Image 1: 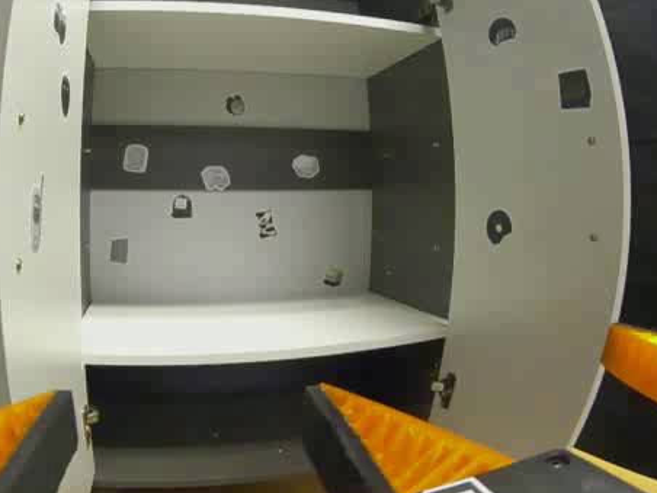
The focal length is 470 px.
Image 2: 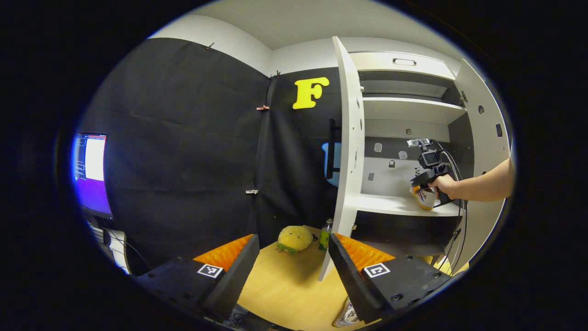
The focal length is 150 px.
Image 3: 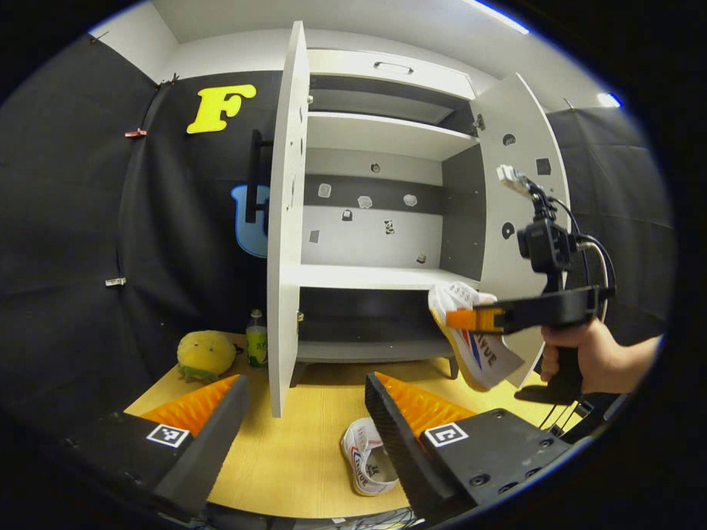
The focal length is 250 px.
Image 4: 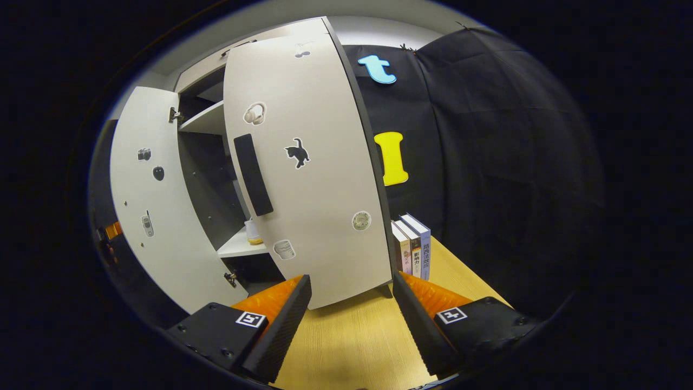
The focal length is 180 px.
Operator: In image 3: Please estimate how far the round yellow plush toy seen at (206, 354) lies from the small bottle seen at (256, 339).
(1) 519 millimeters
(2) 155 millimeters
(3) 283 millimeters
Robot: 2
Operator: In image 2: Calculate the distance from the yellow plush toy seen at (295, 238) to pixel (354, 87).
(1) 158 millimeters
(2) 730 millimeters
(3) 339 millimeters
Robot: 2
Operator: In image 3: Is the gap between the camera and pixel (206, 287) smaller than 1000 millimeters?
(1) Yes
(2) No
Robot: 1
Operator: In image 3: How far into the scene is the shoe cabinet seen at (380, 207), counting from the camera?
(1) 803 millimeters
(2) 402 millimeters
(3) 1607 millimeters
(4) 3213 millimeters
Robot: 1
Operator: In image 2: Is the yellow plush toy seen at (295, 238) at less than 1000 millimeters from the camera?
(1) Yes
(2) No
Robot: 1
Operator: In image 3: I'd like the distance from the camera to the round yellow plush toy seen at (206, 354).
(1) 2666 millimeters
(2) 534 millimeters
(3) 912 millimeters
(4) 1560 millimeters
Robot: 2
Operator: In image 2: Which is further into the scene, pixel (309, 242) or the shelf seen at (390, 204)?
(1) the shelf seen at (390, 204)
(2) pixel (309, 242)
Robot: 2
